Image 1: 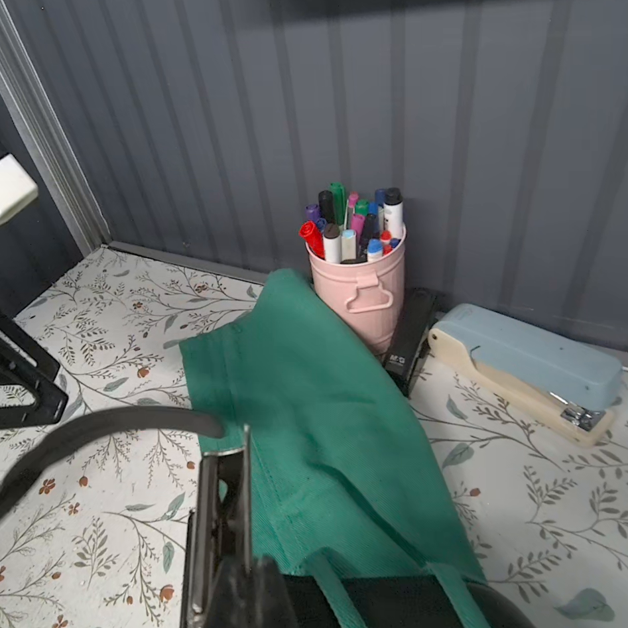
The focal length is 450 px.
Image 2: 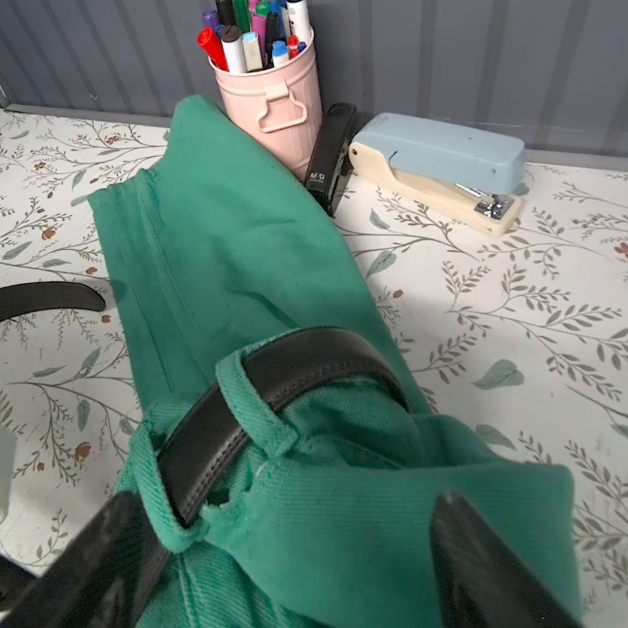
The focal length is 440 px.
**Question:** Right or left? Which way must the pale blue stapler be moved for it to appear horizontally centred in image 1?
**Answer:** Left.

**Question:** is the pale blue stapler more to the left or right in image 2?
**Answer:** Right.

